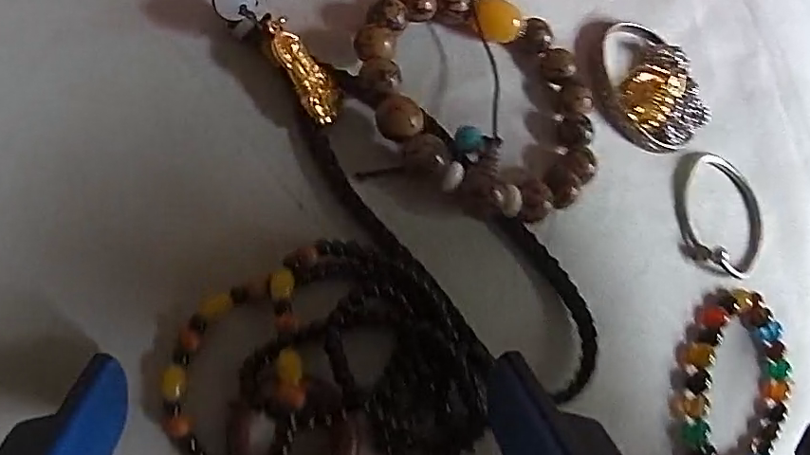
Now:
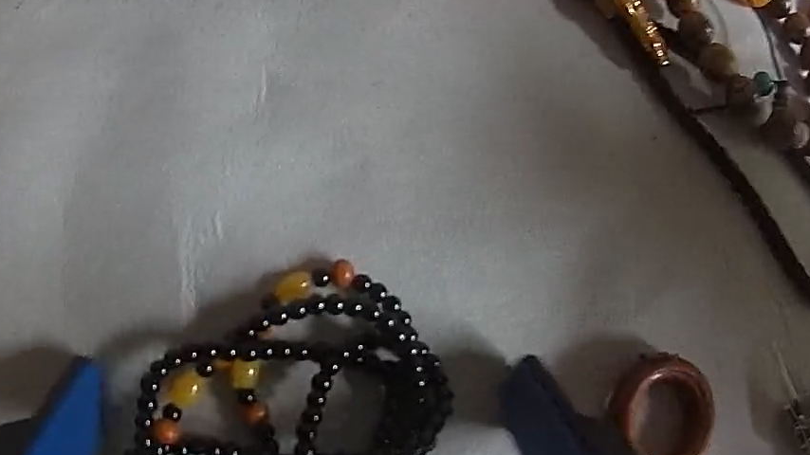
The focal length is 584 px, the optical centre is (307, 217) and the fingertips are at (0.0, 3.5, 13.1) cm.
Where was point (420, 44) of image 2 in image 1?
[53, 103]
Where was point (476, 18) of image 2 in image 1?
[111, 77]
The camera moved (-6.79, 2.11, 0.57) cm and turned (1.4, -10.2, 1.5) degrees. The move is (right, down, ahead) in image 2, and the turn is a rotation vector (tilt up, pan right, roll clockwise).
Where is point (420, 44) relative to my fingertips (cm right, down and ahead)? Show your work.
In image 1: (53, 103)
Lens distortion: too large to triangulate
Depth by eye ≈ 13.8 cm
Right of the camera ≈ 2.8 cm
Down from the camera ≈ -4.3 cm
From the fingertips = (right, down, depth) - fingertips = (2.8, -4.3, 13.8) - (0.0, 3.5, 13.1) = (2.8, -7.8, 0.7) cm
Is that point where the fingertips would close? no
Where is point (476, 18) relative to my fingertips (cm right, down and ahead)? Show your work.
In image 1: (111, 77)
Lens distortion: too large to triangulate
Depth by eye ≈ 14.1 cm
Right of the camera ≈ 4.4 cm
Down from the camera ≈ -5.2 cm
From the fingertips = (right, down, depth) - fingertips = (4.4, -5.2, 14.1) - (0.0, 3.5, 13.1) = (4.4, -8.7, 1.0) cm
Is that point where the fingertips would close? no
